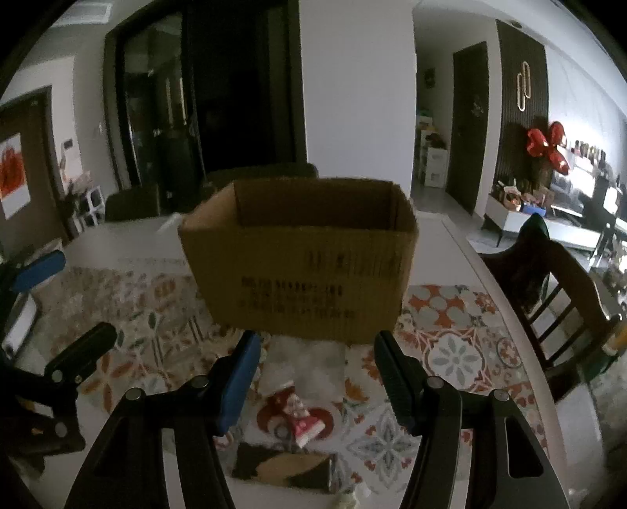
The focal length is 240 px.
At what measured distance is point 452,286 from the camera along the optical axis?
34.4 centimetres

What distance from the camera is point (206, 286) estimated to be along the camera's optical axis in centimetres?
25.3

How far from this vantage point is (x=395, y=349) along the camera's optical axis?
9.6 cm

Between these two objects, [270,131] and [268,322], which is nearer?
[268,322]

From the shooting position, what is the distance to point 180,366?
0.807 feet

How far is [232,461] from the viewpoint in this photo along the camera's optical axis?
161 mm

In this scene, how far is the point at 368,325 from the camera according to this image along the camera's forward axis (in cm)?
24.8

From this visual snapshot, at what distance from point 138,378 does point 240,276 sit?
0.203 metres

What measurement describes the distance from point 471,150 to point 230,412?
3.082 metres

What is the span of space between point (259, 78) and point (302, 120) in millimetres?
451

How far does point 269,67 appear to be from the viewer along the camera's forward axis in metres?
1.044

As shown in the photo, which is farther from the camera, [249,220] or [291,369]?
[249,220]

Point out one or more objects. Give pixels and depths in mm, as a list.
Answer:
- table [470, 251]: 420 mm
- dark flat packet [282, 466]: 153 mm

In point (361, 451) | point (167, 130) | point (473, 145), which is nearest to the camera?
point (361, 451)

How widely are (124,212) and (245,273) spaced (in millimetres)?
849

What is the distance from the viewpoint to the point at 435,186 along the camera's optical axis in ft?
9.882

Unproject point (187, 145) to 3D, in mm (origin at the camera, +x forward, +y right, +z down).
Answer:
(1313, -887, -844)

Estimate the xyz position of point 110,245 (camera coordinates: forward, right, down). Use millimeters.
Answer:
(539, -637, -74)
